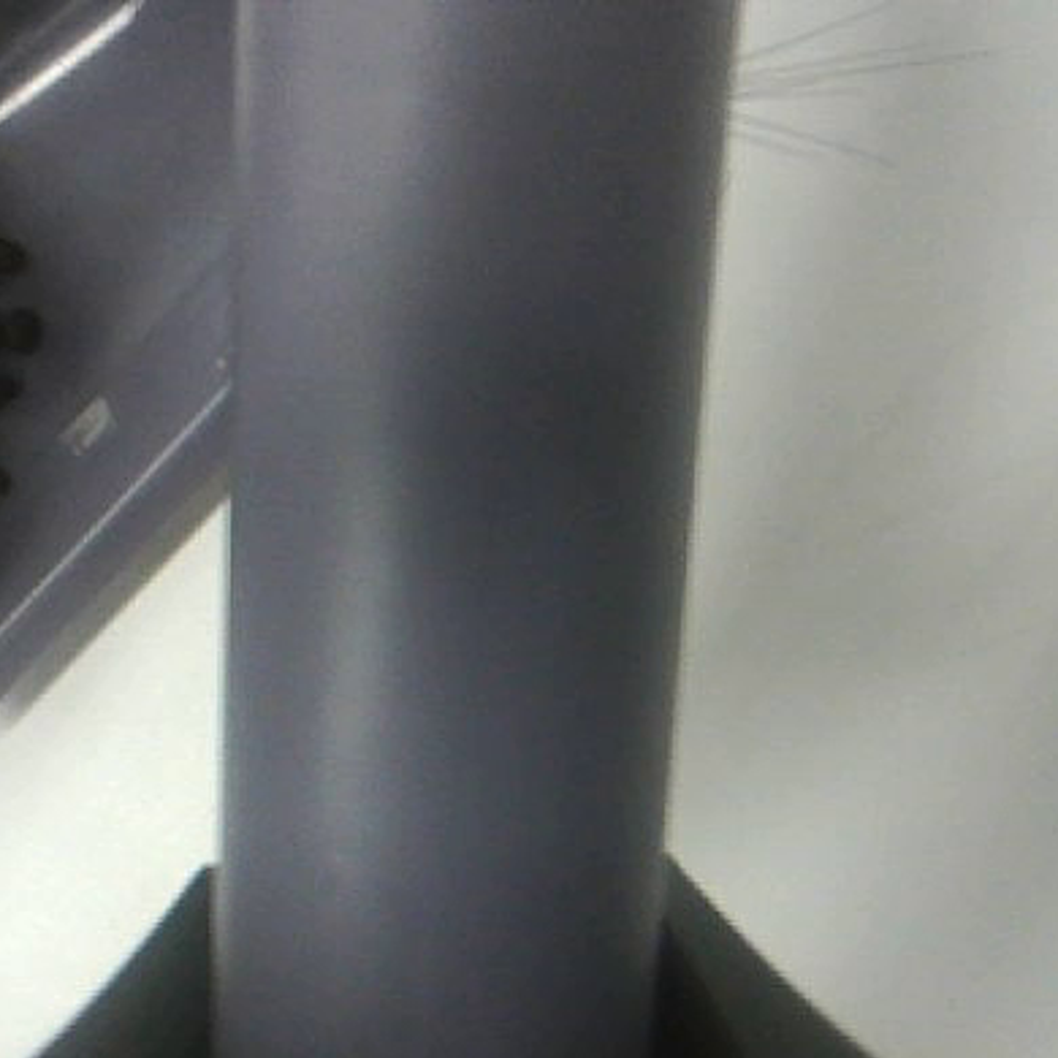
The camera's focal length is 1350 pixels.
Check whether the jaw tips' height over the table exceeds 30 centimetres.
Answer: nope
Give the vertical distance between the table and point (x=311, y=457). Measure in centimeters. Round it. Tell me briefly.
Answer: Its height is 21 centimetres.
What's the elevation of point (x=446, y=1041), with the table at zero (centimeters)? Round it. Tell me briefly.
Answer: It's 21 centimetres up.
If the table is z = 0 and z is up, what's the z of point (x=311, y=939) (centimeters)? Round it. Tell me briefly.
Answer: Its height is 21 centimetres.
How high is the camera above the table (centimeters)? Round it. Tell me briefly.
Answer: It's 29 centimetres up.
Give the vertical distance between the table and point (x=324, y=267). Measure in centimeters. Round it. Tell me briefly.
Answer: Its height is 21 centimetres.
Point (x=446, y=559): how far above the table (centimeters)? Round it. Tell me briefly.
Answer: It's 21 centimetres up.
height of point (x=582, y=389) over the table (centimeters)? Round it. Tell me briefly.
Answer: Its height is 21 centimetres.
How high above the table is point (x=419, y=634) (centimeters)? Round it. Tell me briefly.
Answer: Its height is 21 centimetres.
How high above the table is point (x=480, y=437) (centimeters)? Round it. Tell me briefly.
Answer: Its height is 21 centimetres.
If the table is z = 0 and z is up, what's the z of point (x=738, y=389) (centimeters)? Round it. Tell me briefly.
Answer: Its height is 0 centimetres.
